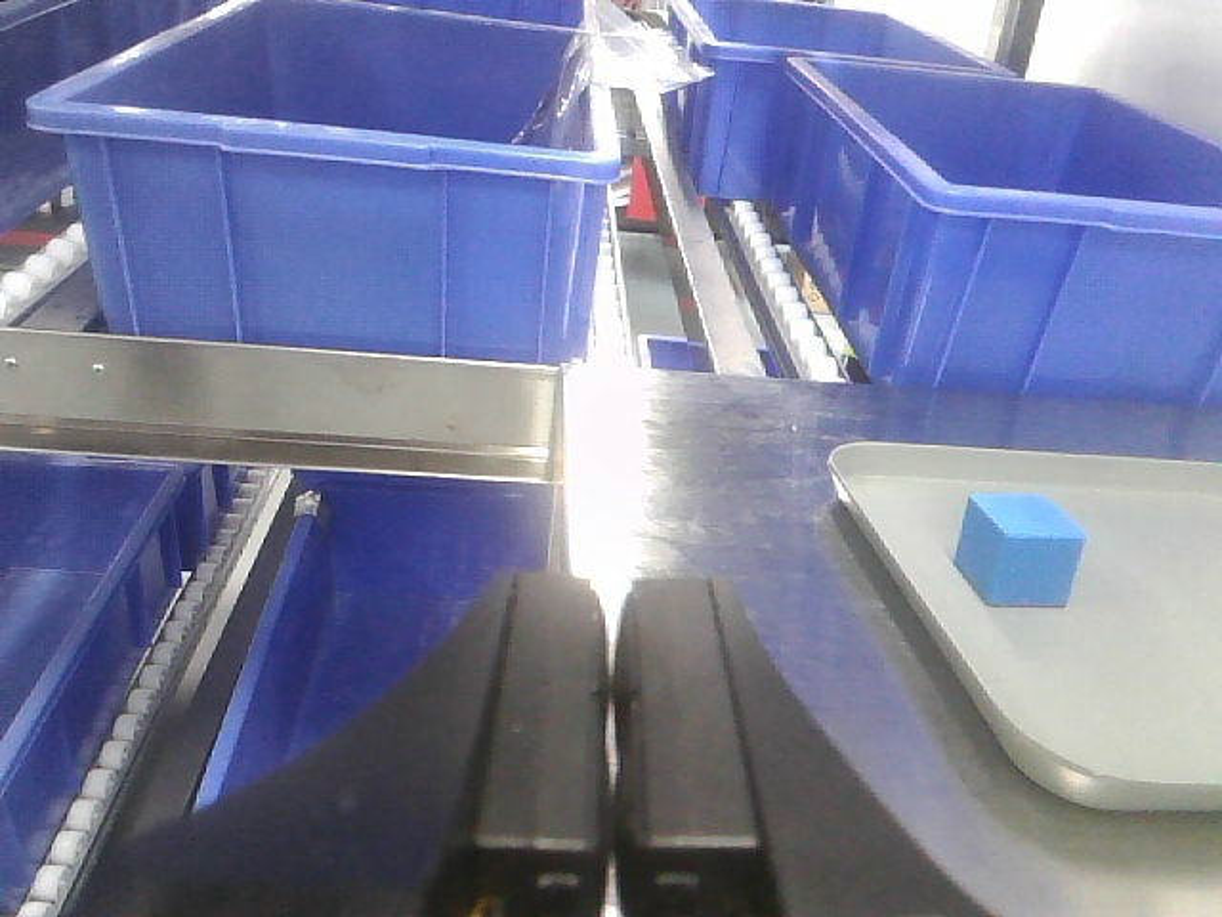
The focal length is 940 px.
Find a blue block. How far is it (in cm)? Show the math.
Location: (1022, 547)
Endpoints: (1019, 493), (1019, 606)
Size in the image = 606 - 493 = 113 px
Physical size ~ 4.8 cm
Depth = focal length * physical size / size in the image = 940 * 4.8 / 113 = 39.9 cm
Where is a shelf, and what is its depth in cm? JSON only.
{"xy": [289, 392], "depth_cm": 63.7}
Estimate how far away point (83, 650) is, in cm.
93.1
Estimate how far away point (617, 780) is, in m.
0.083
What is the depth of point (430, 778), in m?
0.077
